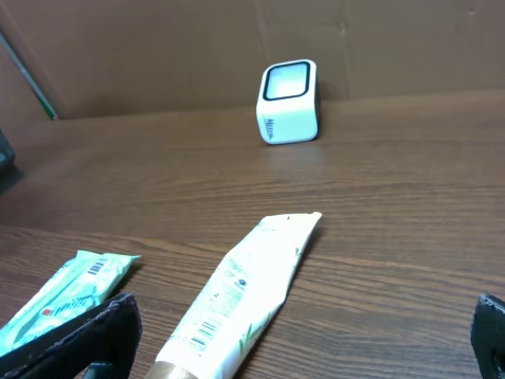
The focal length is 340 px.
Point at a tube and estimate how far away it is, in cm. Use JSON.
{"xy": [239, 300], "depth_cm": 27.2}
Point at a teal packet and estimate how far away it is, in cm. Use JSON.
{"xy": [82, 283], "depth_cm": 33.2}
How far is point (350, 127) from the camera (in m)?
0.54
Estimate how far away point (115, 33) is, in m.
0.71
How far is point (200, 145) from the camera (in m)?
0.60
